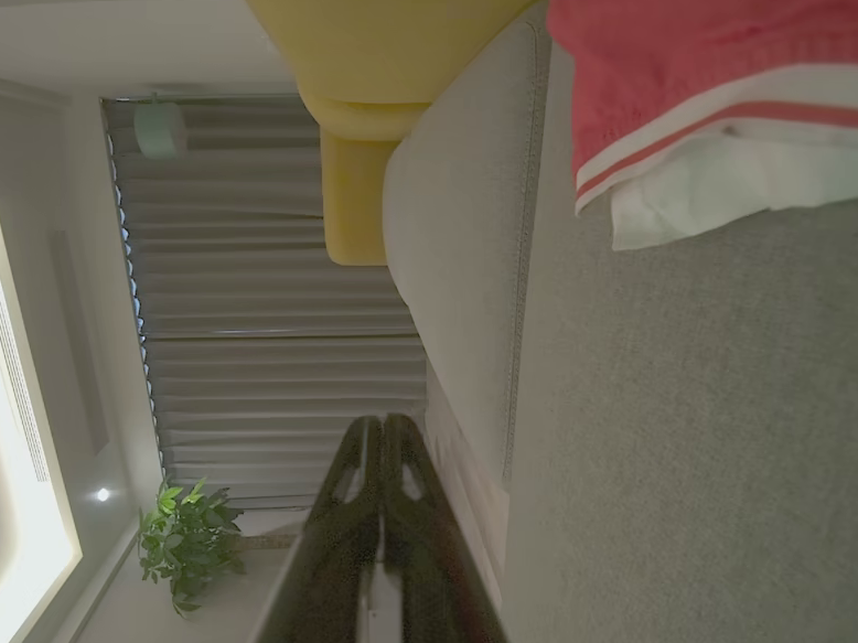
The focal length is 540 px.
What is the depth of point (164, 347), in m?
3.857
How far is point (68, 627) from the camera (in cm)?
320.6
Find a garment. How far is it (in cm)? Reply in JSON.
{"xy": [795, 82], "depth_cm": 10.8}
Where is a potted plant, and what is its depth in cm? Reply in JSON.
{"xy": [190, 544], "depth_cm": 342.9}
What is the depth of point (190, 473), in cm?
422.1
